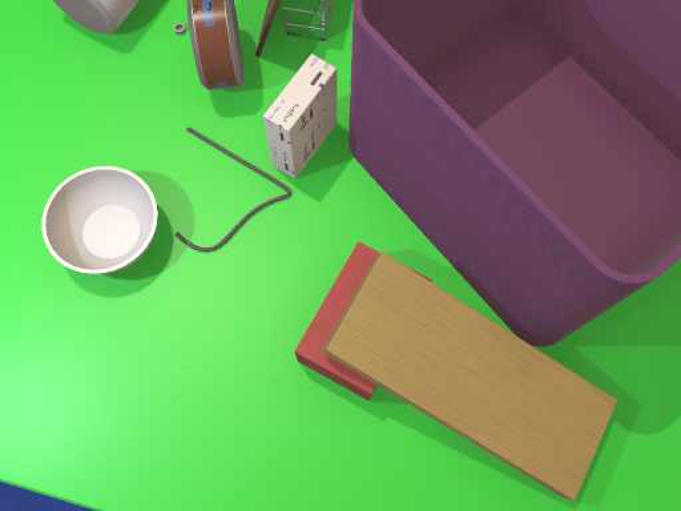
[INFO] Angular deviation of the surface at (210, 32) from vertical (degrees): 59°
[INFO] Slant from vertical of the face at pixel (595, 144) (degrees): 90°
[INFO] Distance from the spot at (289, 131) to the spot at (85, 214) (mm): 195 mm
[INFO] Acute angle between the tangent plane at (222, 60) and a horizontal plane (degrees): 62°
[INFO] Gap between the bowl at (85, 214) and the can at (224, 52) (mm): 95 mm
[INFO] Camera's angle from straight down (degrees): 18°
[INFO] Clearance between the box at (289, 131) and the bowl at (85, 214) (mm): 100 mm
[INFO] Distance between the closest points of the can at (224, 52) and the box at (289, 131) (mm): 55 mm
